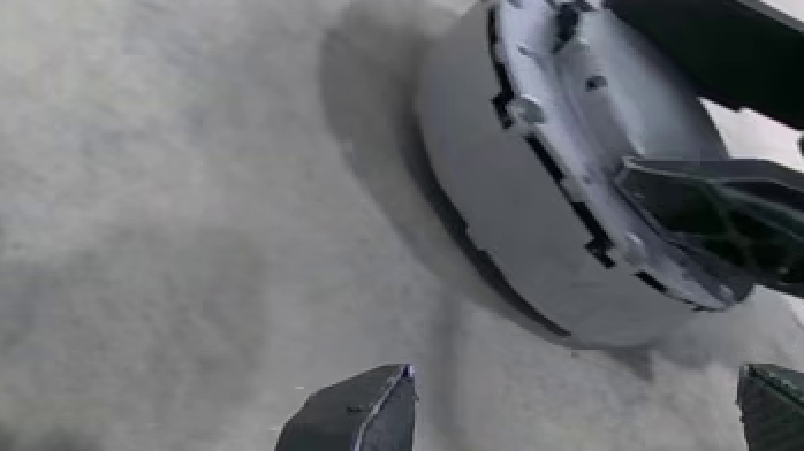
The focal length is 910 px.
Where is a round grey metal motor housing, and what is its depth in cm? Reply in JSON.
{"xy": [540, 93], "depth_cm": 18.2}
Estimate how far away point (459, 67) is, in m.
0.187
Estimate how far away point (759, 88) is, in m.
0.237
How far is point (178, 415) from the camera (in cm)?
9.6
